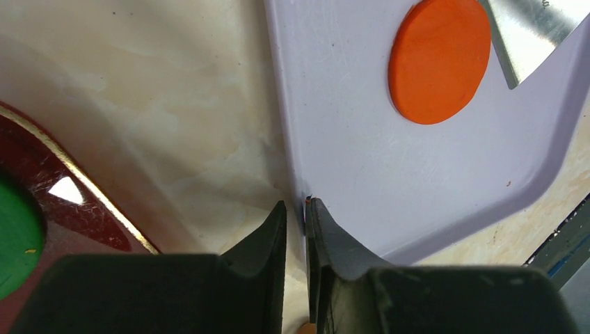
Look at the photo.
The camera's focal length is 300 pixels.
Q: Which of the orange dough blob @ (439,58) or the green disc could the wrist camera touch with a shorter straight move?
A: the green disc
Q: In top-left-origin pixel coordinates, would checking whether the y of the orange dough blob is below the y of the green disc numerically return true?
A: yes
Q: To drag a selection box from the center of the green disc to the center of the orange dough blob in top-origin pixel coordinates, would the y displacement be positive or negative?
A: negative
Q: Suppose someone nudged the green disc farther from the gripper. In the camera's view, would it shift right or left?
A: left
Q: If the gripper moved a little to the left in this view, would it get closer to the orange dough blob?
A: no
Q: After turning the printed photo 180 degrees, which side of the green disc is the orange dough blob on, left or right?
A: left
